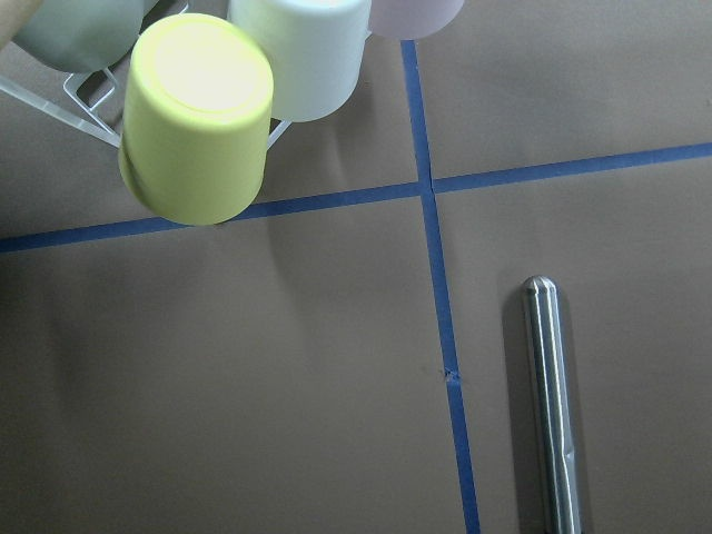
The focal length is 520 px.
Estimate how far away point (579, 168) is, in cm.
36.0
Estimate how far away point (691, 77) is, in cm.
36.0
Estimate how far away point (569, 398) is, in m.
0.349
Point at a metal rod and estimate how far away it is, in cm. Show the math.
Position in the image: (540, 289)
Edges: (539, 407), (567, 403)
Apparent size = √((567 - 539)² + (407 - 403)²) = 28 px
Actual size ≈ 1.8 cm
Depth = focal length · actual size / apparent size = 520 · 1.8 / 28 = 33.4 cm
